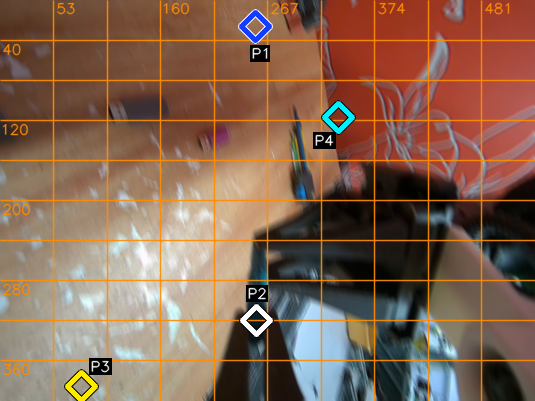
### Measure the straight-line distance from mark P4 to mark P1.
Approx. 395 millimetres

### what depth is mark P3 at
Approx. 171 millimetres

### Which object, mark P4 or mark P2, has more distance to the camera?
Mark P4

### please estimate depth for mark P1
Approx. 331 millimetres

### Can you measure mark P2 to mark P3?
Approx. 185 millimetres

